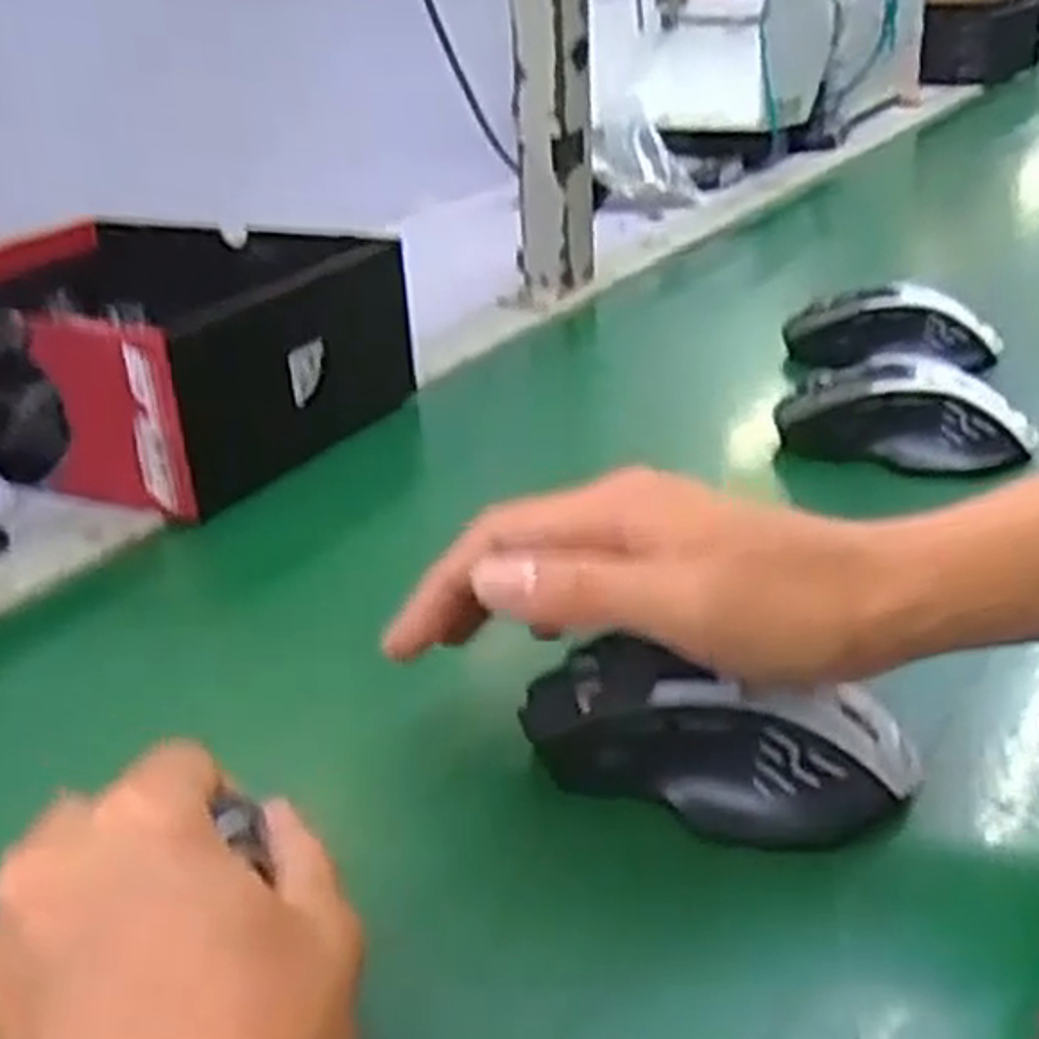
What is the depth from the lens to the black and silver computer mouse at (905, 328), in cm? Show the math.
Opposite edges: (782, 329), (999, 335)
Real size parallel to the image plane ≈ 12.3 cm
Apparent size = √((999 - 782)² + (335 - 329)²) = 217 px
Focal length ≈ 1270 px
Distance from the camera = focal length × real size / apparent size = 1270 × 12.3 / 217 = 72.0 cm
